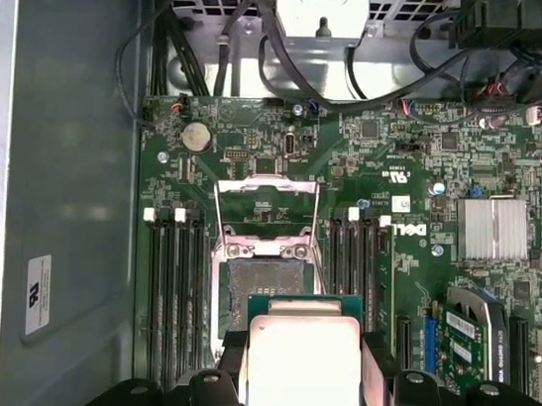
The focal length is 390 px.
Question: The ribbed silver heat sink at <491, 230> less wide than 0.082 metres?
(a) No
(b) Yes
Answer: b

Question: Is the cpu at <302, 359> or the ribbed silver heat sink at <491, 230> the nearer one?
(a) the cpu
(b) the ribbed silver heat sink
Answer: a

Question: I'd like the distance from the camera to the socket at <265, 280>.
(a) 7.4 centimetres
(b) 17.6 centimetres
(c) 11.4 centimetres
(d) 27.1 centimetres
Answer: d

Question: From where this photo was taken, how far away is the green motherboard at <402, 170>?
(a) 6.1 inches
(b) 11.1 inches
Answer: b

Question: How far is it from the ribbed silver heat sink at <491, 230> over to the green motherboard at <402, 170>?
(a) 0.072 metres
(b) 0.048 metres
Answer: a

